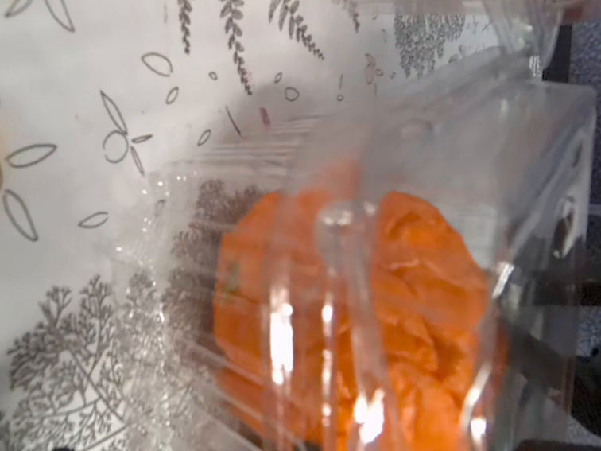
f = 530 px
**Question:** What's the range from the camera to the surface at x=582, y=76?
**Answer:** approximately 59.5 centimetres

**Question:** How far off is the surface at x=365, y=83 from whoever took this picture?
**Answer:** approximately 21.1 centimetres

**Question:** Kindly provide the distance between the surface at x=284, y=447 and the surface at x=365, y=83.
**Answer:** approximately 14.5 centimetres

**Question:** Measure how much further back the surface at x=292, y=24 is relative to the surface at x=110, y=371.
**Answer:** approximately 4.5 centimetres

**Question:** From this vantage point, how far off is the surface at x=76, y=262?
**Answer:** approximately 10.2 centimetres

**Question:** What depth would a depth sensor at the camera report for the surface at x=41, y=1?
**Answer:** approximately 8.5 centimetres

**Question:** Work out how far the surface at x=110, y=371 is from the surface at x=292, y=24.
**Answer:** approximately 10.5 centimetres

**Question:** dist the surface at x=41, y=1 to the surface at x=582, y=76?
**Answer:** approximately 60.7 centimetres

